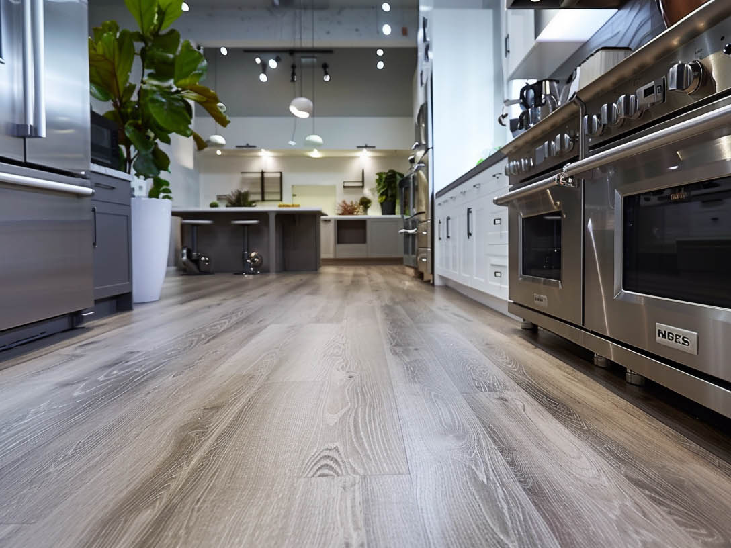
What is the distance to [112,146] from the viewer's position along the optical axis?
3.01 metres

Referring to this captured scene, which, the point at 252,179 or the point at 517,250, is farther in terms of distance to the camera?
the point at 252,179

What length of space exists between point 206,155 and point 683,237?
392 inches

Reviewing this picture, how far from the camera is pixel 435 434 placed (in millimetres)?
990

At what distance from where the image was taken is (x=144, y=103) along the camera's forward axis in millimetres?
3145

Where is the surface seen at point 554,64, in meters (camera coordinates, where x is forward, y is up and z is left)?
(2.90, 1.18, -1.07)

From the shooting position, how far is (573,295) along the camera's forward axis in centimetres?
155

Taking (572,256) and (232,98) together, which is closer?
(572,256)

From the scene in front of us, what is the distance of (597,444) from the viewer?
0.92 meters

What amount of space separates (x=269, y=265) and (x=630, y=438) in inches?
244

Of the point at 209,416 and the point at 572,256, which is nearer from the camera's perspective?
the point at 209,416

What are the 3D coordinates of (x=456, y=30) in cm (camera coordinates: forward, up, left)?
(469, 220, -83)

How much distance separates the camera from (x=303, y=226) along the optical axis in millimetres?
7184

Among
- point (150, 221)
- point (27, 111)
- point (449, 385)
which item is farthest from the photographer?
point (150, 221)

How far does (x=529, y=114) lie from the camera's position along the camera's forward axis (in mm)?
2112

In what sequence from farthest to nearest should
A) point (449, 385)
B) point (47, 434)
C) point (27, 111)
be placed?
point (27, 111), point (449, 385), point (47, 434)

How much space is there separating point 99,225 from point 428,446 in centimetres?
232

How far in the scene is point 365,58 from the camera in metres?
8.92

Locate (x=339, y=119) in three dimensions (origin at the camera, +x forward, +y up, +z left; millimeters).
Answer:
(9681, 2833, 461)

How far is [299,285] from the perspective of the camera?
4788mm

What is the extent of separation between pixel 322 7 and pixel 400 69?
198 cm

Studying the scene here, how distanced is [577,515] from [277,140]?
9624mm

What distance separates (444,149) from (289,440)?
4.12 metres
